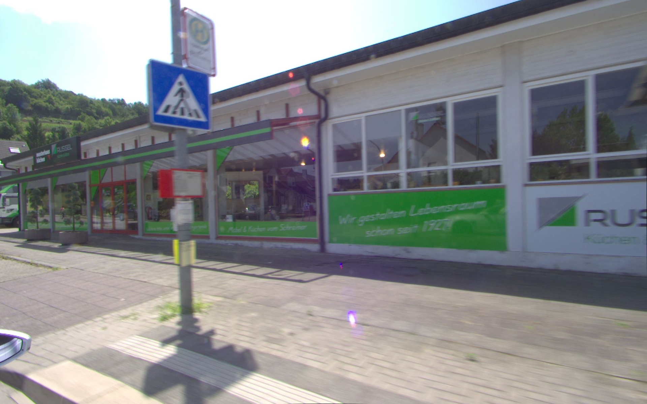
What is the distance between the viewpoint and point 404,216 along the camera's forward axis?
7715mm

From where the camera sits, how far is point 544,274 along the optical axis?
596 centimetres

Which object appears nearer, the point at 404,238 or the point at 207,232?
the point at 404,238

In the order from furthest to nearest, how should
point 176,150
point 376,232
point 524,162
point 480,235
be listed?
point 176,150 > point 376,232 > point 480,235 > point 524,162

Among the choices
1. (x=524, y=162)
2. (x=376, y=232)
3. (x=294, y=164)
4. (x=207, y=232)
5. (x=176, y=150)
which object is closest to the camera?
(x=524, y=162)

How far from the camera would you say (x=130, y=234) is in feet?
46.5

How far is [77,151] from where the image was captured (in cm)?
1185

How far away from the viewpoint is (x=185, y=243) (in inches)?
454

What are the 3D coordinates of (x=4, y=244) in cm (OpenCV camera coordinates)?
(-1162, 126, 1205)

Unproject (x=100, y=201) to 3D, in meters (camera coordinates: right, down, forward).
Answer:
(-11.03, -0.33, 16.32)

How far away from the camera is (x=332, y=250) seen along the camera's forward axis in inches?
344

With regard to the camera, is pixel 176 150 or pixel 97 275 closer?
pixel 97 275

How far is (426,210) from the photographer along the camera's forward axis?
746cm

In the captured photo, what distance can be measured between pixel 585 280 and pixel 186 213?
12.7 metres

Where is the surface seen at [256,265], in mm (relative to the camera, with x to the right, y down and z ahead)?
(-1480, 1209, 7276)

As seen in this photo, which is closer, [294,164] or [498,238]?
[498,238]

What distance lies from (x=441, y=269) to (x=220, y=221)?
7.64m

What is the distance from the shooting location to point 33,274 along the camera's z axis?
7004 millimetres

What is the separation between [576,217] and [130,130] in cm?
1422

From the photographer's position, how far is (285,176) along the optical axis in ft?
55.0

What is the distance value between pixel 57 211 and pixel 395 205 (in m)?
19.8

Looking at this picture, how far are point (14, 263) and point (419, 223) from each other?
10.2 metres

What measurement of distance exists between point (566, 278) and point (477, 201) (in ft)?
6.68
